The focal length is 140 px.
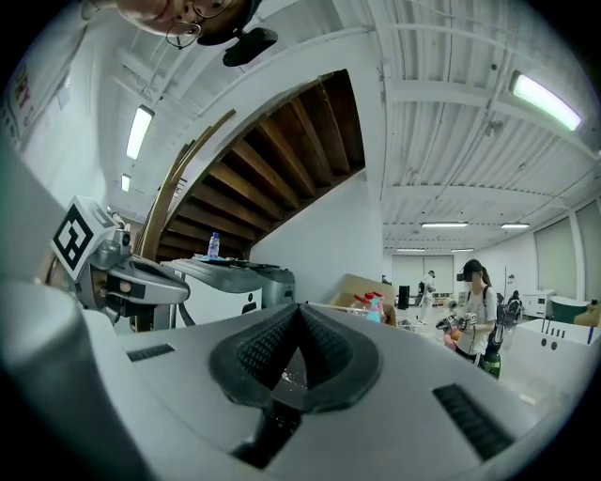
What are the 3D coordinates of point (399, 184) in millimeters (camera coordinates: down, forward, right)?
(-875, 2033, 1648)

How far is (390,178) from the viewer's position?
1.959 metres

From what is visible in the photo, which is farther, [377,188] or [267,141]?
[377,188]

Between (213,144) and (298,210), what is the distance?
127.8 cm

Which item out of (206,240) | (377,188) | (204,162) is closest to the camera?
(204,162)

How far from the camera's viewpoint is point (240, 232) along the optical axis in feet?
6.170

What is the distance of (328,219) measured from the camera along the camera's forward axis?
71.77 inches

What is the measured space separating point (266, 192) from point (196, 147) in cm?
87.6

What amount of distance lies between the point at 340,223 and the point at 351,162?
84.6cm

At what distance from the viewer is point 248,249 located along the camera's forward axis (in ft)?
7.190

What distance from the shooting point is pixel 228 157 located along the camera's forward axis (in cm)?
104.7

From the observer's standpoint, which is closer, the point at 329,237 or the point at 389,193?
the point at 329,237

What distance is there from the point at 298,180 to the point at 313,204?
450 mm

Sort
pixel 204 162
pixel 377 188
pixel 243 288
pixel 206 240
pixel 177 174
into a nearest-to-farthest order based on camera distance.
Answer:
pixel 243 288, pixel 204 162, pixel 177 174, pixel 206 240, pixel 377 188

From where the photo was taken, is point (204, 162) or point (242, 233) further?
point (242, 233)

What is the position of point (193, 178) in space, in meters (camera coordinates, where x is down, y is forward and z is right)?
(-0.489, 0.987, -0.908)

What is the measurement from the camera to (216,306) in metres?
0.602

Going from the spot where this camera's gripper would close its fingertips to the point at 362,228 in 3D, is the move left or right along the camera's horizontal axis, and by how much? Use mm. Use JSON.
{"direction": "right", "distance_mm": 771}

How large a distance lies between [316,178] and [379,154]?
77.9 centimetres

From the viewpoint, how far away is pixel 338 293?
1391 millimetres

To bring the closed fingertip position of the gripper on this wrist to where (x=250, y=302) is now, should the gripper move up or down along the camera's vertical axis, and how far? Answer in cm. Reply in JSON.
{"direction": "down", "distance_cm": 35.3}

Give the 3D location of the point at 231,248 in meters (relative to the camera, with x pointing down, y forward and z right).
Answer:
(0.184, 2.096, -1.094)

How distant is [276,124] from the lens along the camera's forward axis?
100.7 cm

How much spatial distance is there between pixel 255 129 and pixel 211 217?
3.478ft

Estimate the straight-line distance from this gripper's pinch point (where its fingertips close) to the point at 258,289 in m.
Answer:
0.917

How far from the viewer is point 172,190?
4.051ft

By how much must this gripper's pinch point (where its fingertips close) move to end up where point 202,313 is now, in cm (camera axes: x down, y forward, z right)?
(32.7, 46.6, -48.4)
